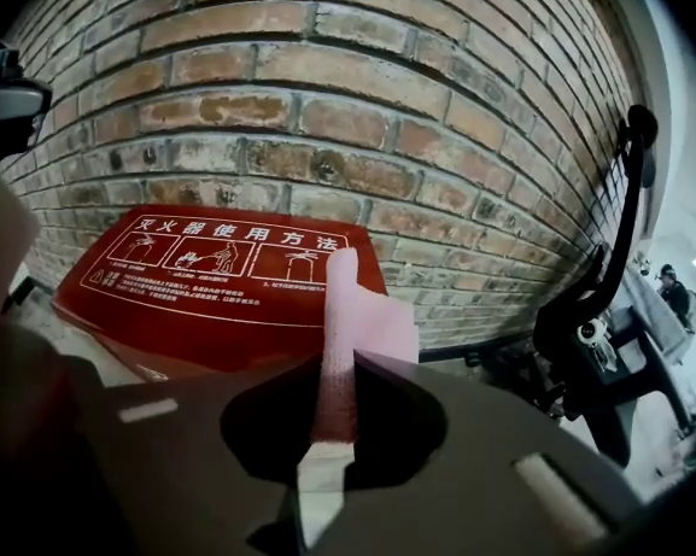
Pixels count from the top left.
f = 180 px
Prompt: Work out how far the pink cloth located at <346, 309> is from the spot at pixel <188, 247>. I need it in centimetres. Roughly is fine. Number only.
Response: 17

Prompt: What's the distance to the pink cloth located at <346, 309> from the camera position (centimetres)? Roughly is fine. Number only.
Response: 10

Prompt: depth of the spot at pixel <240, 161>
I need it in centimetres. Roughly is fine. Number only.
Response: 19

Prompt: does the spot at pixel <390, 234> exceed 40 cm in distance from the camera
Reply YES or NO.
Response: NO

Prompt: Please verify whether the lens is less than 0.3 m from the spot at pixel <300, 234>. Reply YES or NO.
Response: YES

